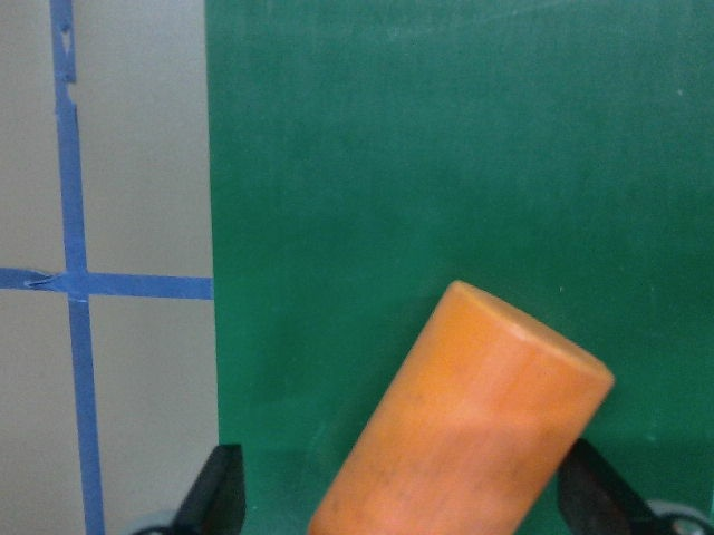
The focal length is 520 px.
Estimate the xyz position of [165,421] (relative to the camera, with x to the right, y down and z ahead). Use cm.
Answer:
(-9.1, 7.2, 24.3)

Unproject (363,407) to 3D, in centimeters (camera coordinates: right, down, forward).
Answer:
(0.1, 4.3, 15.9)

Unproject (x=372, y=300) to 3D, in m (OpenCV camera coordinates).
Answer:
(0.004, 0.010, 0.155)

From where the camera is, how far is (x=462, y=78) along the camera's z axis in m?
0.145

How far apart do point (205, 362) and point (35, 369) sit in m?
0.085

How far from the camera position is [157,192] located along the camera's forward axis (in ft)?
0.745

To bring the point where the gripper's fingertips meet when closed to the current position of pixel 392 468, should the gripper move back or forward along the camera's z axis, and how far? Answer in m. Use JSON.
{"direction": "back", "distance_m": 0.026}

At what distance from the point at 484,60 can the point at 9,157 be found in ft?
0.693

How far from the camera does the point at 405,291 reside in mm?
154

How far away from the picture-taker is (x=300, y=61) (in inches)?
5.83

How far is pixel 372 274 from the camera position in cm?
15.4

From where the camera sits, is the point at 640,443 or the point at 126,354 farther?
the point at 126,354

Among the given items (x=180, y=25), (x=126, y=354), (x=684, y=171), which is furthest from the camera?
(x=126, y=354)

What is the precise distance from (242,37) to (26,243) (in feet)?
0.519

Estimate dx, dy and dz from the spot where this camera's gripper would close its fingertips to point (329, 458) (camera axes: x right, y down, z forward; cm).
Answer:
(-2.1, 0.2, 0.2)

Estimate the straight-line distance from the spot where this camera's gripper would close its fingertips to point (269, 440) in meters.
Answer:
0.040

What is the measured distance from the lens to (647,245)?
0.145 meters

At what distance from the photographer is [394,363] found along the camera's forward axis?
15.7 centimetres

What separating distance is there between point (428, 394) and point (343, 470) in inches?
1.51

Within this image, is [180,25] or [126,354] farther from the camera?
[126,354]

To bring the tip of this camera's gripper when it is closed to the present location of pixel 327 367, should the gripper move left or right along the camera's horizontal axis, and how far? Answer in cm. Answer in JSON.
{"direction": "left", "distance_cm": 2.1}

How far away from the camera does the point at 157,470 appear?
248 mm

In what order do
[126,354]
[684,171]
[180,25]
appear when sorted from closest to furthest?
[684,171] < [180,25] < [126,354]

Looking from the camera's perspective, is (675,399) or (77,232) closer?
(675,399)

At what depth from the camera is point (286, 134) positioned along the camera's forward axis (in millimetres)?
151

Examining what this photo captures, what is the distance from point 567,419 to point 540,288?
3.9 cm

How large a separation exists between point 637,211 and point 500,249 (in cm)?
3.9
